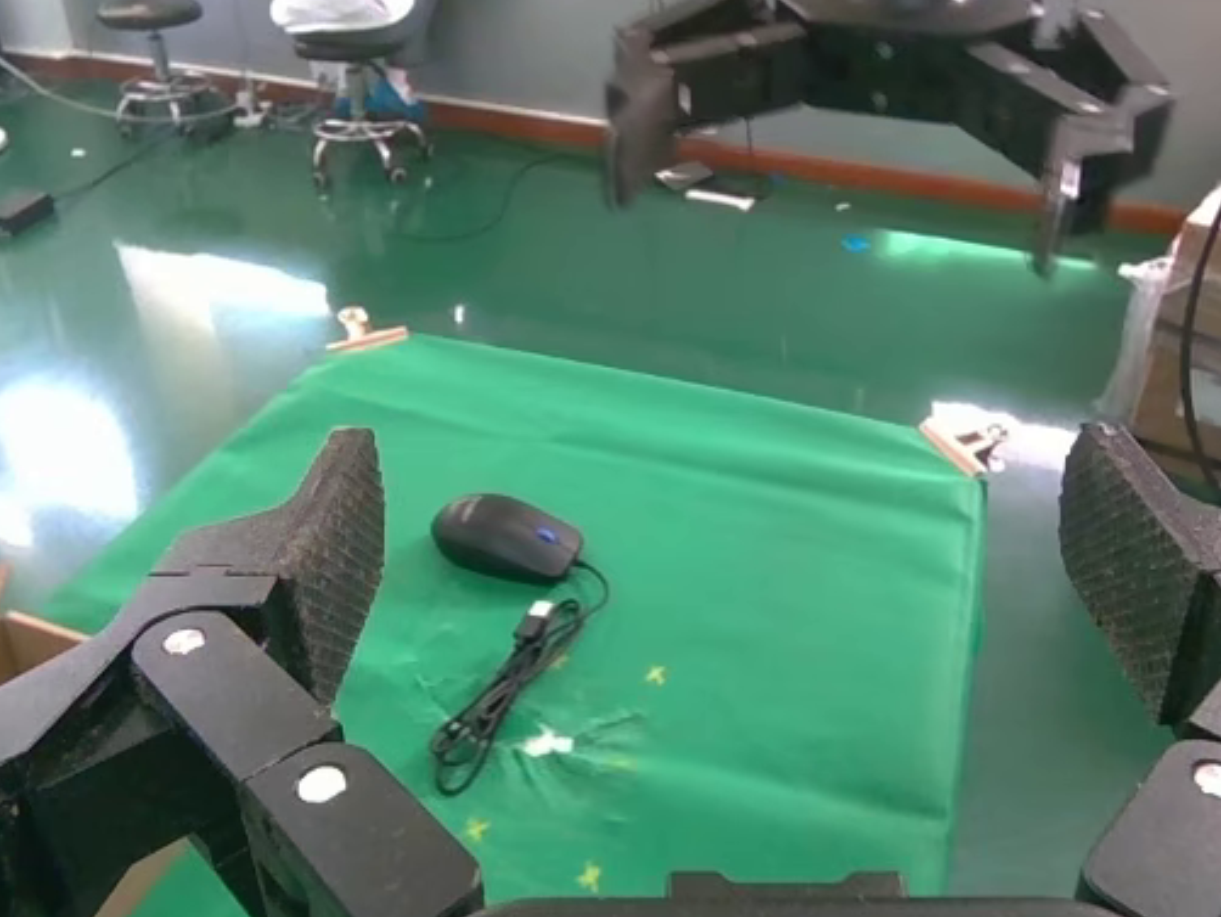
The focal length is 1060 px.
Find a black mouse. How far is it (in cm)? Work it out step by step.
Pixel: (507, 533)
Endpoints: (434, 519), (581, 555)
Size in pixels = √((581 - 434)² + (555 - 519)²) = 151 px
True size ≈ 10.8 cm
Depth = focal length · true size / size in pixels = 1060 · 10.8 / 151 = 75.8 cm
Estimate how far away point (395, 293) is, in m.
2.691
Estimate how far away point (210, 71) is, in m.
3.943
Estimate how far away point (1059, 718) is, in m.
1.534
